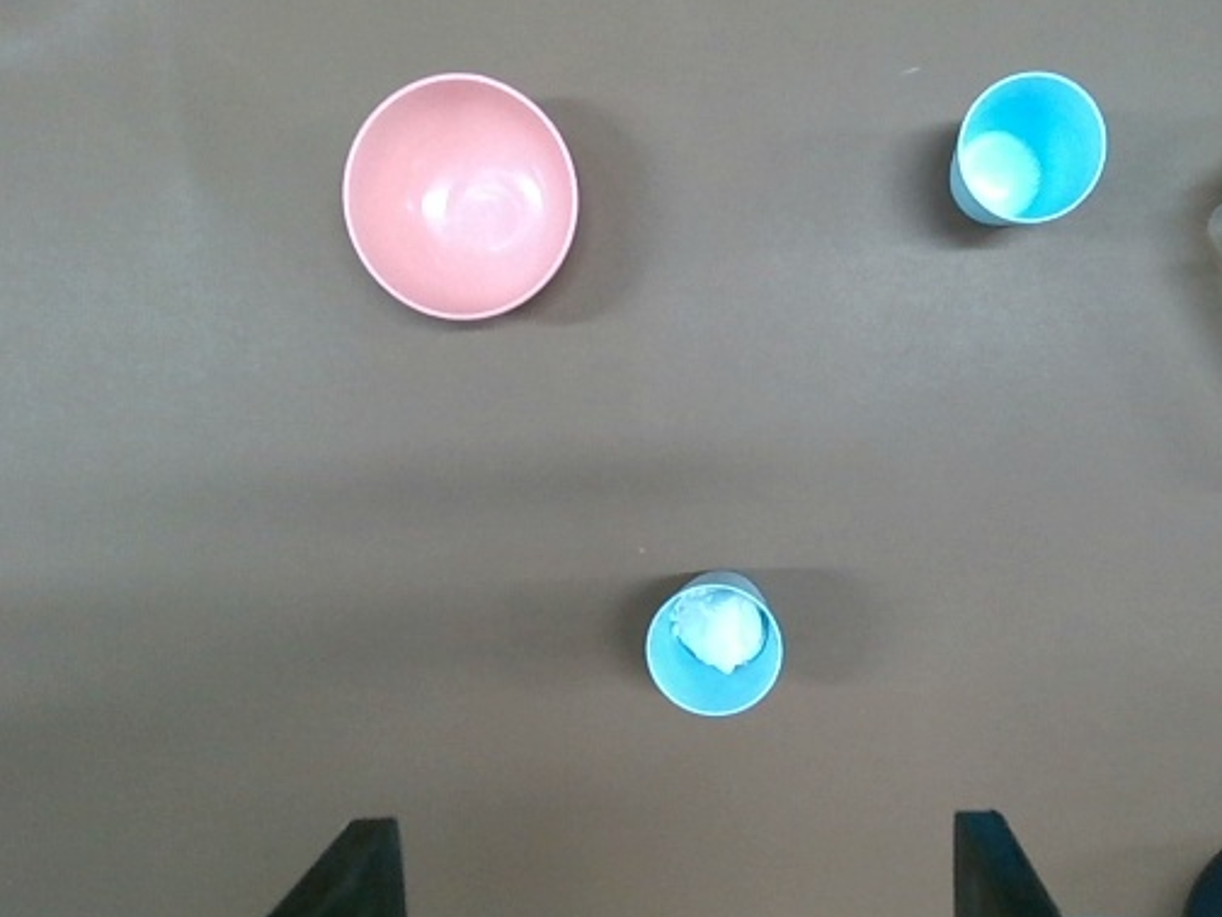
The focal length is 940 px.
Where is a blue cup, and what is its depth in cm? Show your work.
Position in the image: (1031, 154)
Edges: (1029, 73), (1029, 224)
Apparent size = 224 - 73 = 151 px
Physical size ≈ 8.3 cm
Distance = focal length * physical size / apparent size = 940 * 8.3 / 151 = 51.7 cm
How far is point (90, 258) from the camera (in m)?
0.592
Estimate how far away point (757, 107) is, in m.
0.563
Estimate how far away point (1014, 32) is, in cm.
55.1
